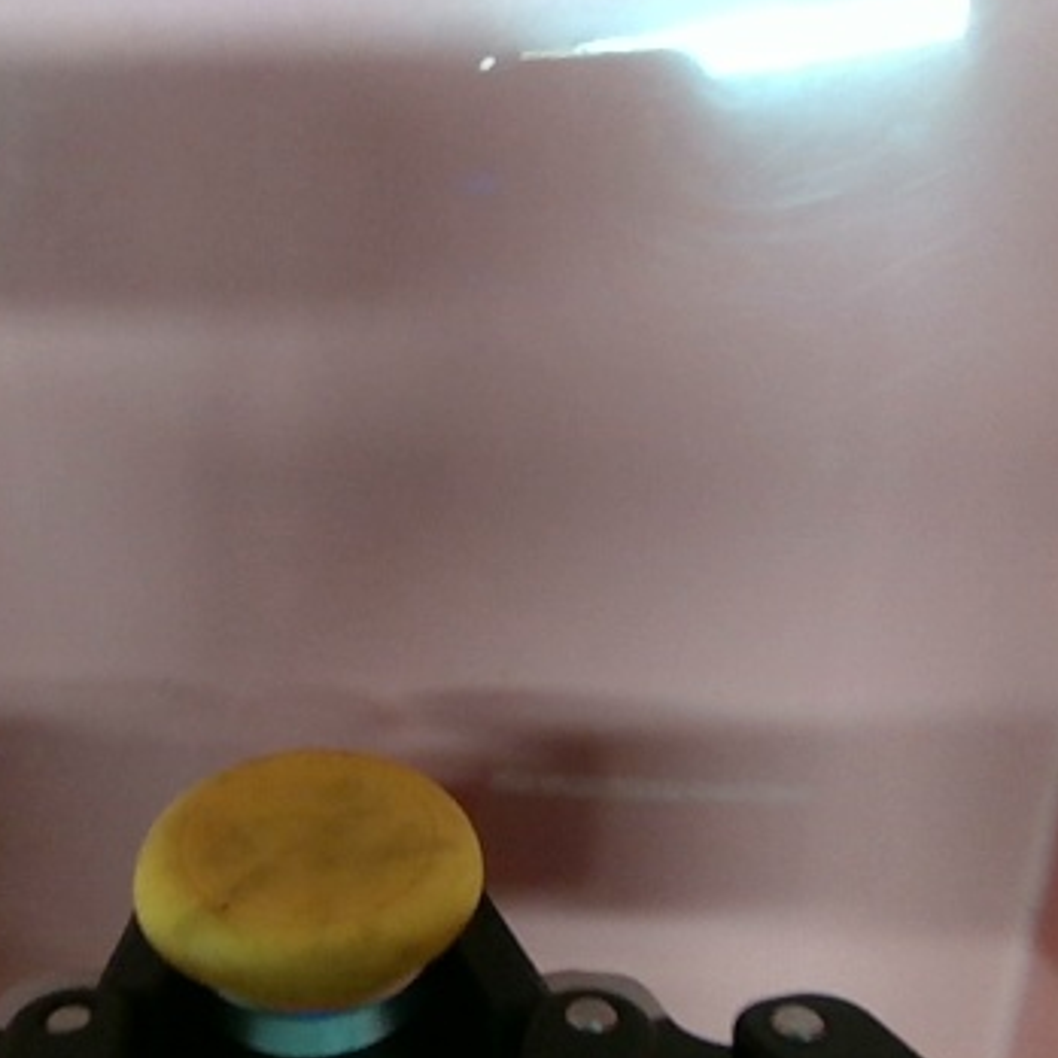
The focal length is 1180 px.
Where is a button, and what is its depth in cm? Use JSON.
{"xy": [308, 883], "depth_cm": 12.7}
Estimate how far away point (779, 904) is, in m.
0.18
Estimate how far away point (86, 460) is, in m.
0.17
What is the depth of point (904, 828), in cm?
17.1
